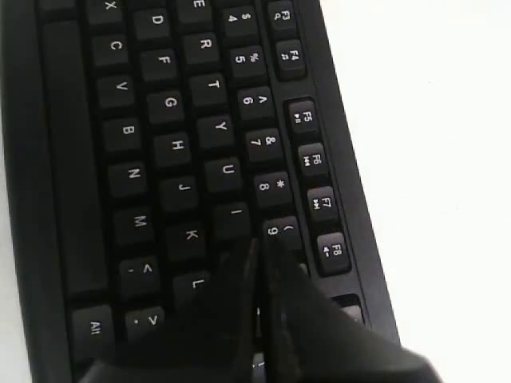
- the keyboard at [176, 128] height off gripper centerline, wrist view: 34mm up
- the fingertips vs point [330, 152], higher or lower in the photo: lower
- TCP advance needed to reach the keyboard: 62mm
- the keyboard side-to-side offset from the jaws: 34mm to the left
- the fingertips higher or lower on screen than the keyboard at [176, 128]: lower
